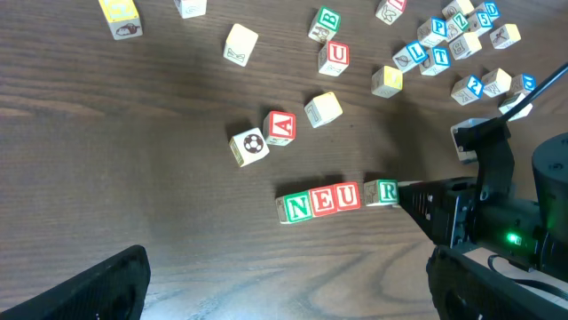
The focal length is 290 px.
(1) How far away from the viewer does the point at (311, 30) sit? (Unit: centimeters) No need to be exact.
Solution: The depth is 38 centimeters.
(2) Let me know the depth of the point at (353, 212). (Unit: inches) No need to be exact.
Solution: 14 inches, roughly.
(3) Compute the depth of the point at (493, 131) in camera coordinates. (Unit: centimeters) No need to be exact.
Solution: It's about 26 centimeters away.
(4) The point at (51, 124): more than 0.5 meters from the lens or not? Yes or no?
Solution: No.
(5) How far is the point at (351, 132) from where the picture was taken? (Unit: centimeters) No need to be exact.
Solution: It's 38 centimeters away.
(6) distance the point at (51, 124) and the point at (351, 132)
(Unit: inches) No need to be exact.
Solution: Just about 13 inches.
